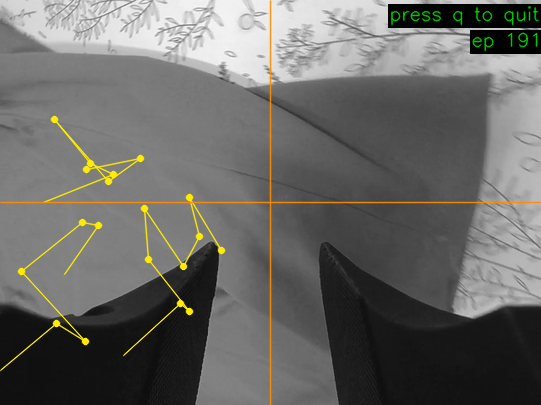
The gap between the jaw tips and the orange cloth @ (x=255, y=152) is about 5.9 centimetres.
